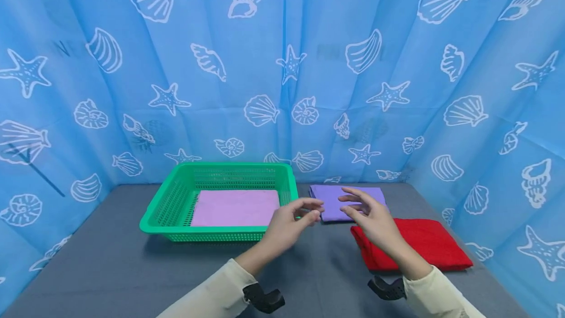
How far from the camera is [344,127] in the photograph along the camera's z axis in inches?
24.02

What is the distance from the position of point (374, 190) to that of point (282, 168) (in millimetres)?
304

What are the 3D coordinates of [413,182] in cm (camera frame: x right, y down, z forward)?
(46.7, 9.3, 77.7)

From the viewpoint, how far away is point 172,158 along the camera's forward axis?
0.657m

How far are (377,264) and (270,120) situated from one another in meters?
0.458

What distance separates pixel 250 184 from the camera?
70.9 cm

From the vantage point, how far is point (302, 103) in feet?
1.899

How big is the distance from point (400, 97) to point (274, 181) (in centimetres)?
43.4

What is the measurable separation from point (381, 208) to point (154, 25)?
589 mm

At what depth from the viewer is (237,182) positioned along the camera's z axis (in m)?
0.711

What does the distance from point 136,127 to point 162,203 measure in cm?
24.6

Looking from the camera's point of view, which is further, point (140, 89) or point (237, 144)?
point (237, 144)

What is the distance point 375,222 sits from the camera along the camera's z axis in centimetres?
37.8

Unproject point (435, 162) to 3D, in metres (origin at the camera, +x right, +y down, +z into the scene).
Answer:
(0.487, 0.011, 0.696)

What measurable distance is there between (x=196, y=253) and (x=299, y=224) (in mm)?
308

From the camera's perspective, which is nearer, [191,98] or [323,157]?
[191,98]

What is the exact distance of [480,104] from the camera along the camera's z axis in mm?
567

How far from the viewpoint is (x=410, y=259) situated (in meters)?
0.331

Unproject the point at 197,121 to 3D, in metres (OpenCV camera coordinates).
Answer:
(-0.230, -0.114, 0.580)

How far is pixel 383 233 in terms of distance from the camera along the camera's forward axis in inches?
14.28

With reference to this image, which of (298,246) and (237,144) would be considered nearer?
(298,246)
